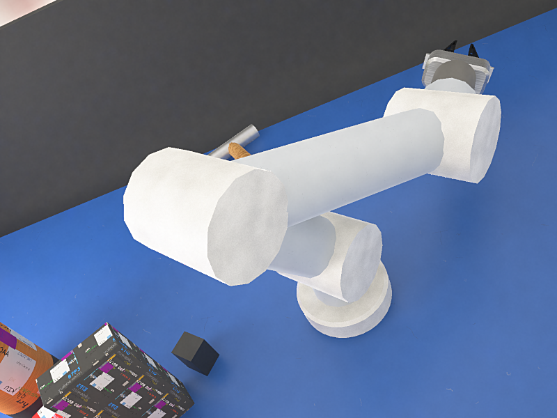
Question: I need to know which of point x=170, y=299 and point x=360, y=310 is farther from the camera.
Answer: point x=170, y=299

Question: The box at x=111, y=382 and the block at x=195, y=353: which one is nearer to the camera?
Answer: the box

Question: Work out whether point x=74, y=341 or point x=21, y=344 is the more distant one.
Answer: point x=74, y=341

